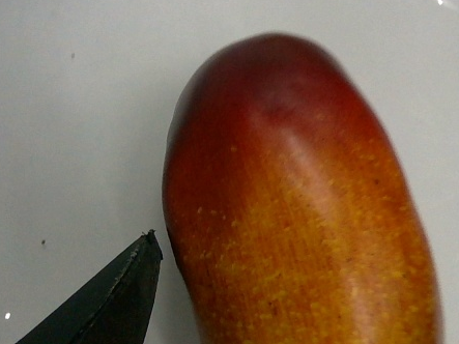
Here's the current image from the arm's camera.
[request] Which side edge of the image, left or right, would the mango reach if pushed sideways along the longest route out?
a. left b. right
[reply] a
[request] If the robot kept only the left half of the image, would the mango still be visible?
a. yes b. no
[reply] b
